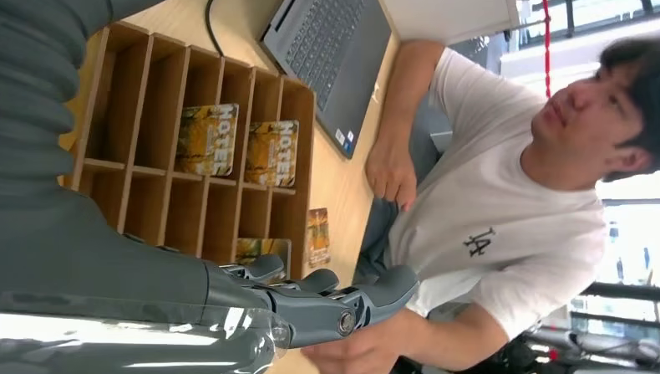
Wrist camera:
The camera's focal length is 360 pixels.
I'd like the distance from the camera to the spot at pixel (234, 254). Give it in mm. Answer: about 274 mm
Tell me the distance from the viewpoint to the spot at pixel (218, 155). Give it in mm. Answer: about 269 mm
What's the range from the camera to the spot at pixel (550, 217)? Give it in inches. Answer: about 23.9 in
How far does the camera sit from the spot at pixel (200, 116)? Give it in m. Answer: about 0.284 m
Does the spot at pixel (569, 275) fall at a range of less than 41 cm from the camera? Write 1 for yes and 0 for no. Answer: 0
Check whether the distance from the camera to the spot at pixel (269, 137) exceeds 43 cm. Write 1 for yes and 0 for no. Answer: 0
